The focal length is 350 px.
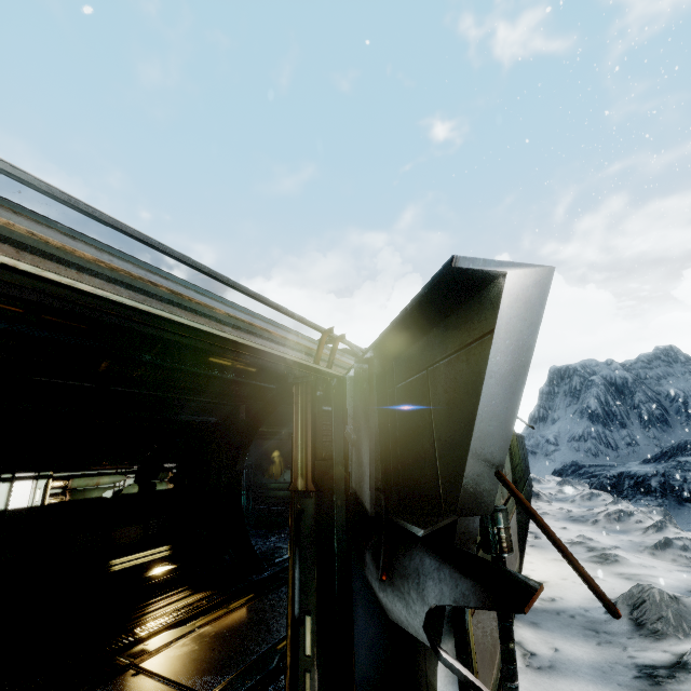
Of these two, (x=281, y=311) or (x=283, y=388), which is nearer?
(x=281, y=311)

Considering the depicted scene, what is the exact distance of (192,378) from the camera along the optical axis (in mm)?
7254

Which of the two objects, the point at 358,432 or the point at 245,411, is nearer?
the point at 358,432

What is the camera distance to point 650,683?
11.9 feet

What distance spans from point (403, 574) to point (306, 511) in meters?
0.77

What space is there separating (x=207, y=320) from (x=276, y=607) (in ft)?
22.8

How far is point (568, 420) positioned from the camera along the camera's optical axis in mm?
32406

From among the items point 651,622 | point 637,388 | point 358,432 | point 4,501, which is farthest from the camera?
point 637,388

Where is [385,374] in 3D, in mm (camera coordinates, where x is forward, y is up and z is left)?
(1812, -150, -212)

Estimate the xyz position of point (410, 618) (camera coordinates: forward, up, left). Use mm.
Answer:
(1144, -902, -216)

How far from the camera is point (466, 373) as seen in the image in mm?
1028

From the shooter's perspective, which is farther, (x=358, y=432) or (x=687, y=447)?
(x=687, y=447)

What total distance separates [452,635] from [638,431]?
36.3m

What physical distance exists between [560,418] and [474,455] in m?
38.8

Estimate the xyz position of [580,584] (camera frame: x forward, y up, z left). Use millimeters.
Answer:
(6324, -4378, -4298)

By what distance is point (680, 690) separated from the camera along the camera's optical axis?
3457mm

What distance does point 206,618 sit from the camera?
5938 mm

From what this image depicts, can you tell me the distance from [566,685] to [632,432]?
3253cm

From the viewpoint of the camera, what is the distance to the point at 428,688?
4.30ft

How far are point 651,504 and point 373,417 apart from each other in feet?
64.0

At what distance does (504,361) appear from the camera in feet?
3.07

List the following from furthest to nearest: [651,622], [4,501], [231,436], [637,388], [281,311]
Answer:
[637,388], [231,436], [4,501], [651,622], [281,311]

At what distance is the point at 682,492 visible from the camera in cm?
1462
